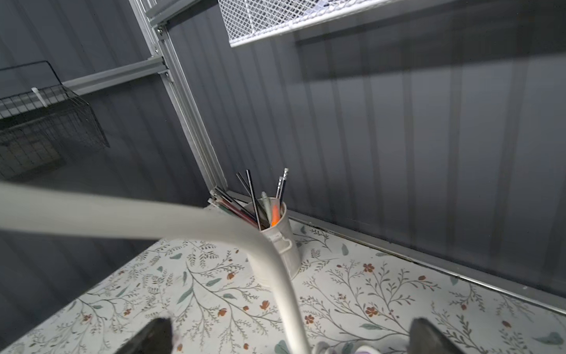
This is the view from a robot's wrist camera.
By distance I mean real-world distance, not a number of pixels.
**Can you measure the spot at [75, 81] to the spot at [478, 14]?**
28.1 in

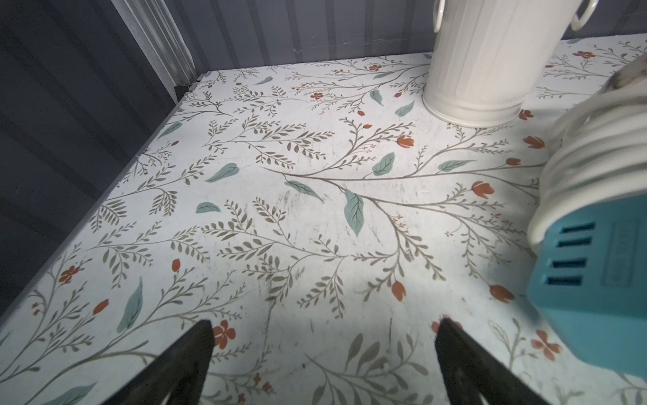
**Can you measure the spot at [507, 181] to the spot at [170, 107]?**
19.4 in

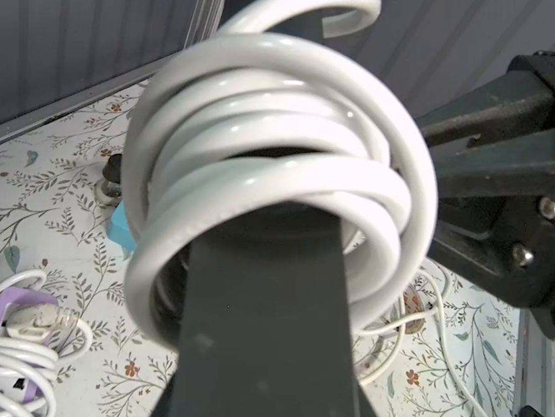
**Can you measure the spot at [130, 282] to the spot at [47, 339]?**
12.9 in

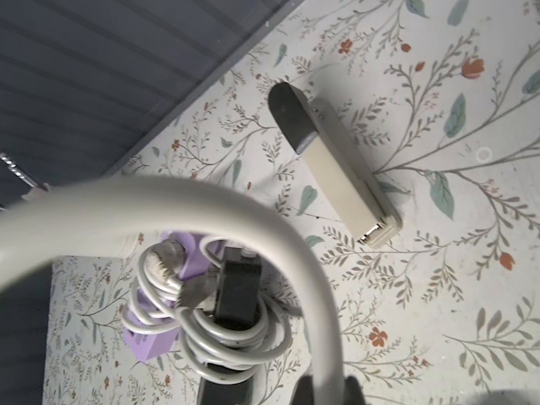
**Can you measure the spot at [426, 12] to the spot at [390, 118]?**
3.3 in

